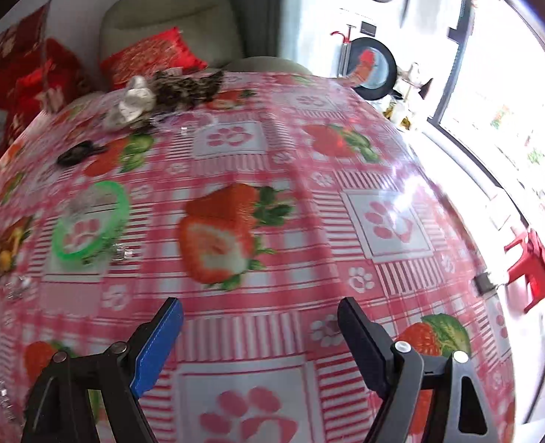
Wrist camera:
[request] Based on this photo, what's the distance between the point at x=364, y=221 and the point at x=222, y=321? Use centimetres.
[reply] 12.4
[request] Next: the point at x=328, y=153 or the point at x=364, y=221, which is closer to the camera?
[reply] point at x=364, y=221
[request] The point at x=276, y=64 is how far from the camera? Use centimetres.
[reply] 68.2
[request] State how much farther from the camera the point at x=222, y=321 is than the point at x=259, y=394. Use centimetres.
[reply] 2.4
